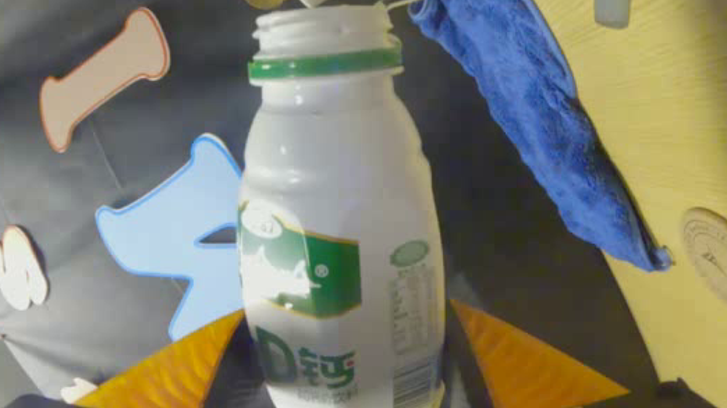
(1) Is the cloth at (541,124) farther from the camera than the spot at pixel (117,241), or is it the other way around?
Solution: The spot at pixel (117,241).
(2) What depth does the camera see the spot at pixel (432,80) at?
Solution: 55.5 cm.
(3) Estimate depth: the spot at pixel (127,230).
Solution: 67.8 cm.
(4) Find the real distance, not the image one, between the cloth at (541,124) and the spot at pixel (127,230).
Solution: 64.7 cm.
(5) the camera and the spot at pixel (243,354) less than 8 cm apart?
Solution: No.
